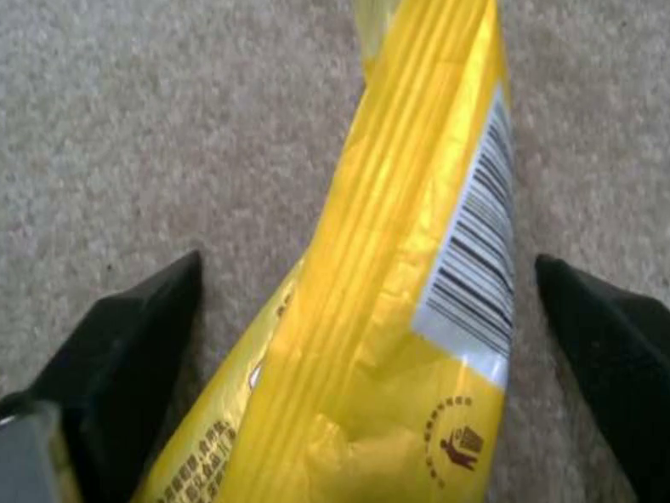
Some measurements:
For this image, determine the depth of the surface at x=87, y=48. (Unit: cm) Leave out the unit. 14.0
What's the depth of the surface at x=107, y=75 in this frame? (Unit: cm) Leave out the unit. 13.7
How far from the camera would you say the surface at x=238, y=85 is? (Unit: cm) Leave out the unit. 13.6
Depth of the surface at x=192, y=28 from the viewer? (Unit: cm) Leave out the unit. 14.2
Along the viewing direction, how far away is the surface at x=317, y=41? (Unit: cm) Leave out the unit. 14.1
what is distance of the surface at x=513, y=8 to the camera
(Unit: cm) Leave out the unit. 14.2
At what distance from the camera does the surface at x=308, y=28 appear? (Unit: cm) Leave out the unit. 14.2
